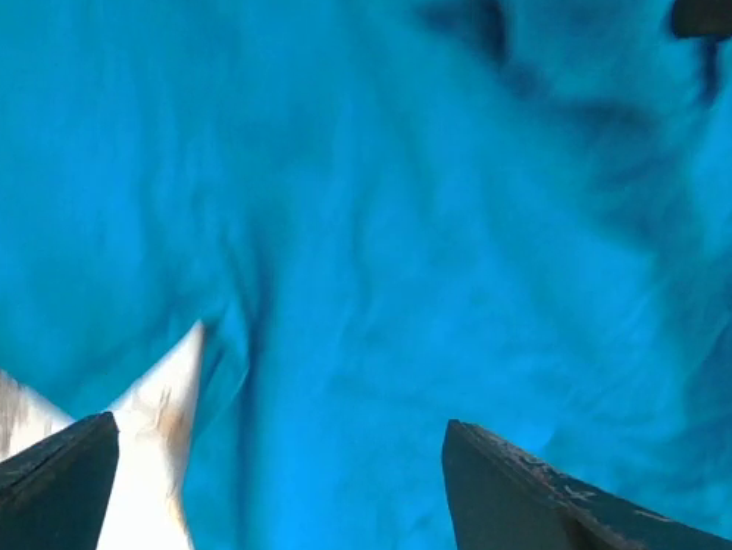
(1) So is the fabric @ (x=450, y=200) left of the fingers, or right of them?
Solution: The answer is right.
(2) Along the approach direction, how far is the fabric @ (x=450, y=200) past the fingertips?
Solution: Roughly 17.0 cm ahead of the tips.
